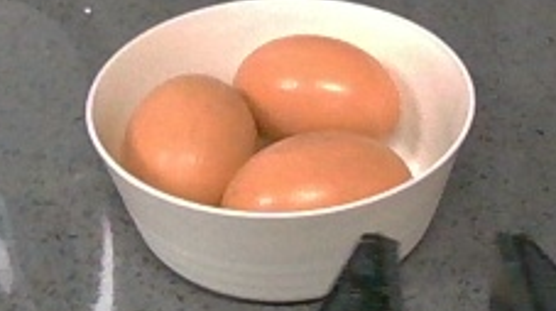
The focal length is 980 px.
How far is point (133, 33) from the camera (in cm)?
42.9
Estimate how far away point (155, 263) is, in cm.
30.5
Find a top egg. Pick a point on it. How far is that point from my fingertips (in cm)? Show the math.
Where the fingertips would meet: pixel (419, 261), depth ≈ 10.0 cm
Top egg: pixel (304, 79), depth ≈ 32.4 cm
Ahead = object depth - fingertip depth = 32.4 - 10.0 = 22.4 cm
Right of the fingertips ≈ -2.0 cm
Down from the fingertips ≈ -1.0 cm
Distance = sqrt(ahead^2 + right^2 + down^2) = sqrt(22.4^2 + (-2.0)^2 + (-1.0)^2) = 22.5 cm
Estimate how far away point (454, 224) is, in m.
0.321
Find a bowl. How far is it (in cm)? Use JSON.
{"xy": [246, 255], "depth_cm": 26.8}
